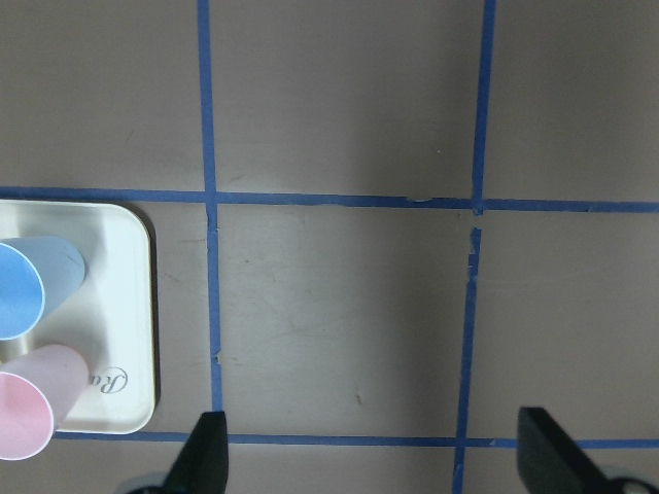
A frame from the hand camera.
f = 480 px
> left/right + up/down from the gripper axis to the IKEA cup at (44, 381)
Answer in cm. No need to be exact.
Move 25 centimetres to the left and 7 centimetres down.
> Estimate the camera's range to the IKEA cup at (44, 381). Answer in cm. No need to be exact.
38 centimetres or so.
